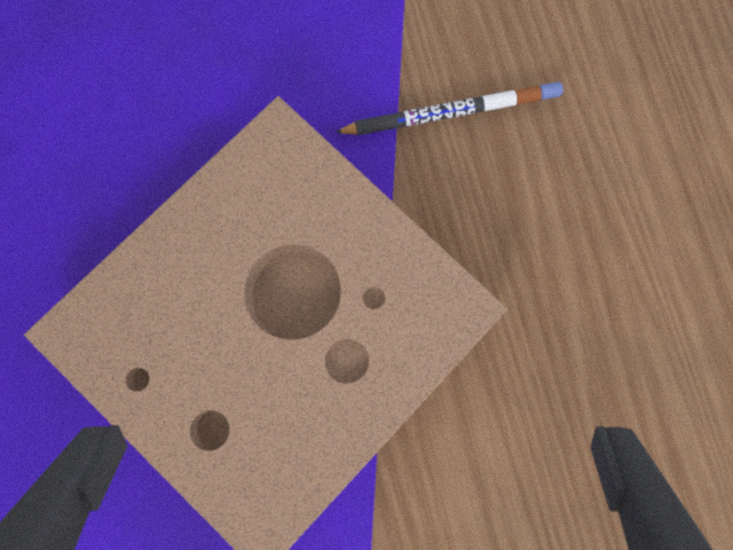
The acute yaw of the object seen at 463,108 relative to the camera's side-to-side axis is 12°.
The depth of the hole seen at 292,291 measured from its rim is 0.018 metres.
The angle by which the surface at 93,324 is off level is 0°.
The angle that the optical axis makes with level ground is 81°.
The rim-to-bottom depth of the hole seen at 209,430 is 0.011 metres.
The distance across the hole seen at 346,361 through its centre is 0.020 metres.
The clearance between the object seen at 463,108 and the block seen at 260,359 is 0.012 metres.
